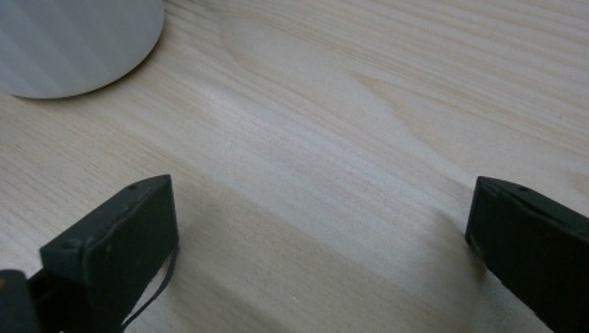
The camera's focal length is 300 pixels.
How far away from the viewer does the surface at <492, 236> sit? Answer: 0.075 m.
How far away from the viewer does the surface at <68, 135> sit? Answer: 0.115 m.
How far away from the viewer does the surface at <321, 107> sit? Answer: 0.121 m.
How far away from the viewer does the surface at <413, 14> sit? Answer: 0.147 m.
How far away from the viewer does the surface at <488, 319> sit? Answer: 0.086 m.
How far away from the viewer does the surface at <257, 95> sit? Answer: 0.124 m.
